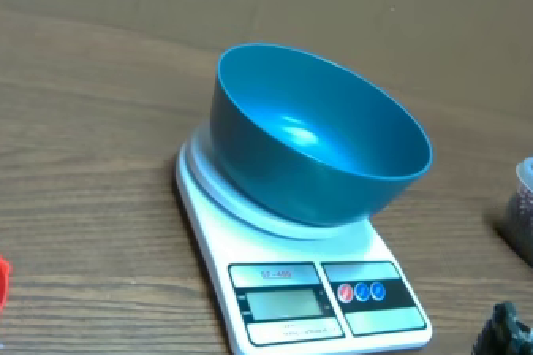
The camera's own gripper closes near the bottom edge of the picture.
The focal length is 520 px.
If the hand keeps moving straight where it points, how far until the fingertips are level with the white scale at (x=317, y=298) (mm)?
About 188 mm.
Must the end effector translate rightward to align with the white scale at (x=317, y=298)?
Yes.
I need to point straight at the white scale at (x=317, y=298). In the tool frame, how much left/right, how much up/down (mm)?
Move 50 mm right and 155 mm down.
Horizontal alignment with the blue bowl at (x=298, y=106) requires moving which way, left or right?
Going by the photo, right.
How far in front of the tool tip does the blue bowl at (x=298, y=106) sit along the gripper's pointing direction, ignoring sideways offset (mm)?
Estimated 354 mm.
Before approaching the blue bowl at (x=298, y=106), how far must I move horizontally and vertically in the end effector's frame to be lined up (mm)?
Shift 51 mm right and 86 mm down.
